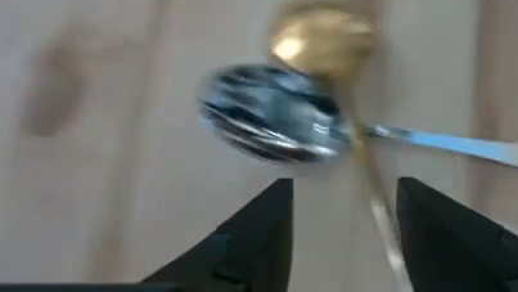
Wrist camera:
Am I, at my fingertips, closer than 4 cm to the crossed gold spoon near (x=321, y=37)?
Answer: No.
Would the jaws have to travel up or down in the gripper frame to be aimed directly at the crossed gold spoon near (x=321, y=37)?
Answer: Up.
